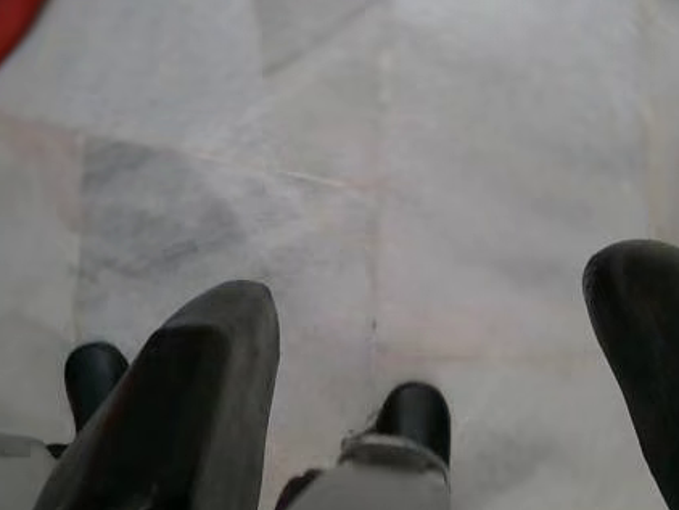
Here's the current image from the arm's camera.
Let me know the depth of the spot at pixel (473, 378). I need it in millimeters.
I'd say 640 millimeters.
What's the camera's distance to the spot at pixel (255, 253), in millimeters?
675 millimeters or so.
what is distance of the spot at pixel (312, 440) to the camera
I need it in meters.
Looks like 0.659 meters.
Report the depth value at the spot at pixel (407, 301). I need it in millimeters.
The spot at pixel (407, 301) sits about 653 millimeters away.
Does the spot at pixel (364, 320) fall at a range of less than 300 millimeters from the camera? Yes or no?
No.
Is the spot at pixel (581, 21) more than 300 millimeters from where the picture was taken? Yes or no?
Yes.
